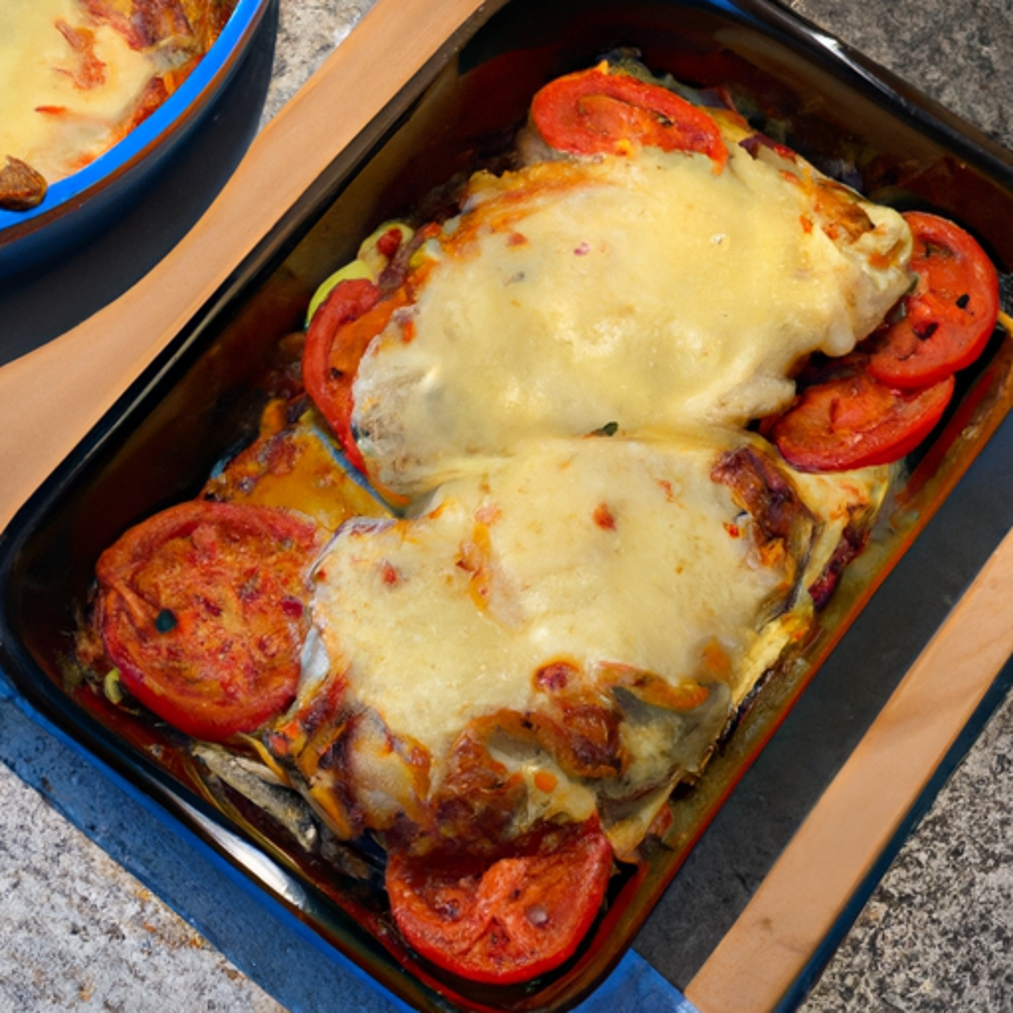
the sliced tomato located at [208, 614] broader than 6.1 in No.
